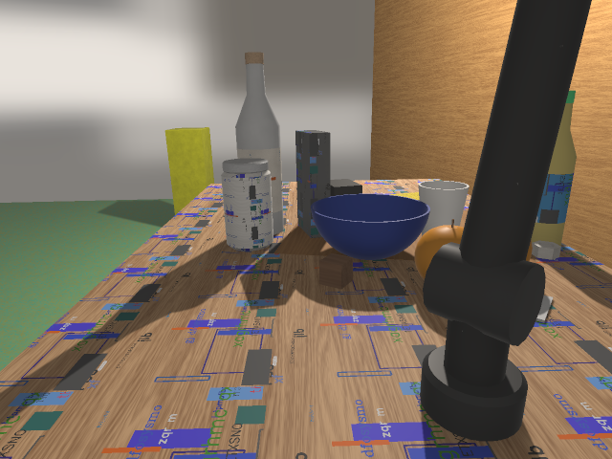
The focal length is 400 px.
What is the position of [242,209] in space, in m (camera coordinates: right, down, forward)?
(-0.096, -0.030, 0.609)

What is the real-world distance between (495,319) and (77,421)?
29.9 cm

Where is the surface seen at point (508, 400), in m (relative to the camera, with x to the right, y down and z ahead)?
(0.131, 0.111, 0.260)

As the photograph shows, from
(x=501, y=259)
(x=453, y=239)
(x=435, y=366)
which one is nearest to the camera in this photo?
(x=501, y=259)

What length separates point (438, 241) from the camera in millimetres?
462

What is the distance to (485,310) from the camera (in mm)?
244

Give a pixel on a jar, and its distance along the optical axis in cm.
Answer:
(248, 204), 60.7 cm

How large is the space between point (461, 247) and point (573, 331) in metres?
0.222

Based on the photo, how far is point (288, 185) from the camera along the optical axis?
3.757 feet

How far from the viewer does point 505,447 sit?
0.871 ft

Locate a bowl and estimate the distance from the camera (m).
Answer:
(369, 234), 0.528 m

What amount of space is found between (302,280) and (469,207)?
0.291m

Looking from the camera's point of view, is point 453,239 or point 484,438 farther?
point 453,239

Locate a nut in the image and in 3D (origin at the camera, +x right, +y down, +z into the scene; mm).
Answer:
(546,250), at (344, 29, 575)

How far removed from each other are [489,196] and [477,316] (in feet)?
0.248

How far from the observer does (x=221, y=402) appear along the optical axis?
0.311 meters

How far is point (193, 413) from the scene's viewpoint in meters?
0.300

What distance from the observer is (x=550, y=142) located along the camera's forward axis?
243mm

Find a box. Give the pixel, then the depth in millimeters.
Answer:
(312,175), 657 millimeters

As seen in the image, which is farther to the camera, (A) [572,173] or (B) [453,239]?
(A) [572,173]

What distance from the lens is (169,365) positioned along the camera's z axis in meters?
0.356
